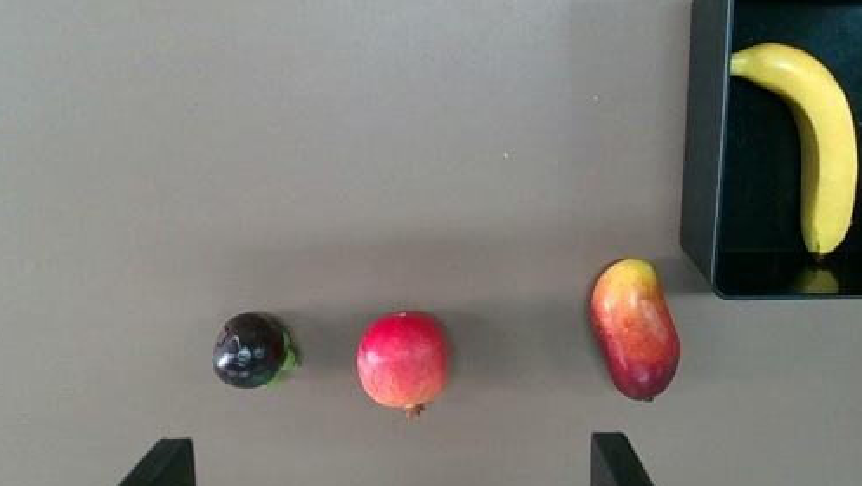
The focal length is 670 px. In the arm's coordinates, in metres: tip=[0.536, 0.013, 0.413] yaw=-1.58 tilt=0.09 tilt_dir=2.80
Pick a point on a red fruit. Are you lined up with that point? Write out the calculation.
Red fruit: at (401, 354)
Spot straight below the gripper: (442, 182)
Error right in the picture ≈ -0.033 m
Error up in the picture ≈ -0.128 m
Picture right, in the arm's axes = (cos(yaw), sin(yaw)) = (cos(-1.58), sin(-1.58)) = (-0.009, -1.000)
Picture up, in the arm's axes = (-sin(yaw), cos(yaw)) = (1.000, -0.009)
Move = error right × picture right + error up × picture up = -0.033 × (-0.009, -1.000) + (-0.128) × (1.000, -0.009) = (-0.128, 0.034) m
Target = tip + move = (0.536, 0.013) + (-0.128, 0.034) = (0.408, 0.047) m
Length of the move = √((-0.128)² + 0.034²) = 0.132 m
Lined up (within 0.02 m)? 0.132 ≥ 0.02, so no
